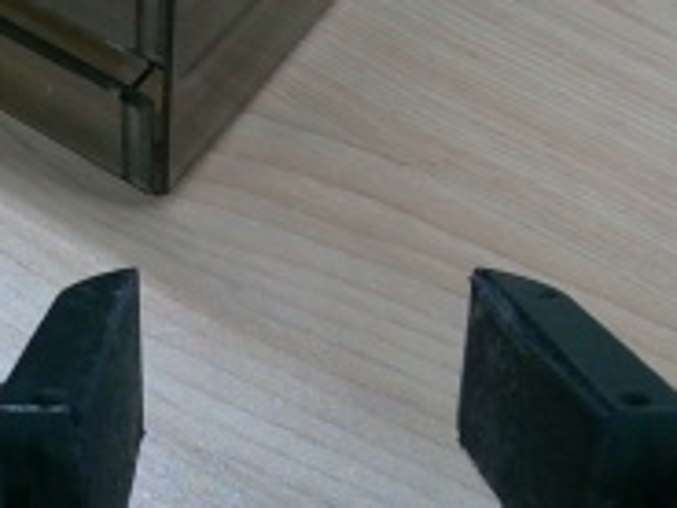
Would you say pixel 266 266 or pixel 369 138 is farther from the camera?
pixel 369 138

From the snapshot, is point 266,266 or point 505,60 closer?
point 266,266

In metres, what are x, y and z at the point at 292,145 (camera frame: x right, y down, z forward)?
(-0.012, -0.026, 0.197)

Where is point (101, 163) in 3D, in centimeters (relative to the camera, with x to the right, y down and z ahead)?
(-5.4, -2.1, 17.7)

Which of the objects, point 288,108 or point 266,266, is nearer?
point 266,266

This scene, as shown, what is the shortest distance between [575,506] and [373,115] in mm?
144

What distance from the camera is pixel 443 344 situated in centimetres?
17.6

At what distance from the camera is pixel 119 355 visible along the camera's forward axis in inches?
3.41

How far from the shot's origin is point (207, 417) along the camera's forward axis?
6.17 inches

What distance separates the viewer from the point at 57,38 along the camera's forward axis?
0.15 metres

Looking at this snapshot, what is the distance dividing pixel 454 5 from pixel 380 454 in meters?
0.14

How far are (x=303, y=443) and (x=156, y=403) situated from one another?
1.20 inches

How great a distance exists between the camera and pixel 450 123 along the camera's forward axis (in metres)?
0.21

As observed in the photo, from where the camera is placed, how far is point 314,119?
0.664ft

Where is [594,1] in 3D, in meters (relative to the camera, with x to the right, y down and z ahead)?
(0.073, -0.073, 0.246)

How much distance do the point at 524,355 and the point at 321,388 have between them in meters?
0.08

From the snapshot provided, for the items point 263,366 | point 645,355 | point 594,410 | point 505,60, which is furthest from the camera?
point 505,60

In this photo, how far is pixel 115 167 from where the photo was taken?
6.93 inches

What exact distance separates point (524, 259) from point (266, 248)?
0.06 metres

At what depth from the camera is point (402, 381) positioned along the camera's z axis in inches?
6.68

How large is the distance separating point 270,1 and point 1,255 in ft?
0.27

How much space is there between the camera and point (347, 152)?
0.653ft

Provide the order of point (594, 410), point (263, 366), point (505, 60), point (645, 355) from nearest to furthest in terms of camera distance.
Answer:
point (594, 410)
point (263, 366)
point (645, 355)
point (505, 60)
